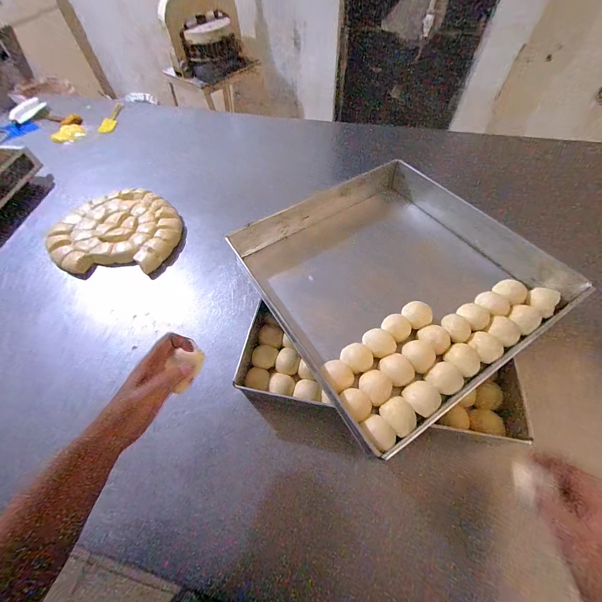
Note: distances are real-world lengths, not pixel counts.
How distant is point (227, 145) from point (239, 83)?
83.5cm

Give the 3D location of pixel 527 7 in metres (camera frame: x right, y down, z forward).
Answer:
(1.177, -1.524, 1.461)

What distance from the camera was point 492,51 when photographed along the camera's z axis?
154.6cm

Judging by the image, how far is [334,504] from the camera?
39.5cm

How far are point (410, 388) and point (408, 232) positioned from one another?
34.7cm

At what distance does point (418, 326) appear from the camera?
1.408 feet

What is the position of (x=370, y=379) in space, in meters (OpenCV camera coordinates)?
(0.095, 0.107, 0.383)

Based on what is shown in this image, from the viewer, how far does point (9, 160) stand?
2.284 feet

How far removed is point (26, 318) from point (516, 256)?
946 millimetres

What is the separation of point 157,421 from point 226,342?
161 mm

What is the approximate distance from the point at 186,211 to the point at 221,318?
0.33 meters

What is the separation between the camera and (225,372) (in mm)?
487

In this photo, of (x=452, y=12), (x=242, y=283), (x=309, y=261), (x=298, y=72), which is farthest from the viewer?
(x=298, y=72)

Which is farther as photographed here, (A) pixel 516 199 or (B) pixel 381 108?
(B) pixel 381 108

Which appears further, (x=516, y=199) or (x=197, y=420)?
(x=516, y=199)

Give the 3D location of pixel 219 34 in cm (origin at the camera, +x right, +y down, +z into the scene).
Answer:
(-45.3, -147.3, 155.2)

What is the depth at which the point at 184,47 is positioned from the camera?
144.8 cm

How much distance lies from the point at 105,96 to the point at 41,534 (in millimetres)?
2807

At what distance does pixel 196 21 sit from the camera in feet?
4.75

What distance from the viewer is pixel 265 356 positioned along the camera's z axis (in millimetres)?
477

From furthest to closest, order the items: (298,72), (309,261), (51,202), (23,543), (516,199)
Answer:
(298,72)
(516,199)
(51,202)
(309,261)
(23,543)

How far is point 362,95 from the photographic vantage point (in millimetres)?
1841

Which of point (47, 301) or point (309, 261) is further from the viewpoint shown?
point (47, 301)
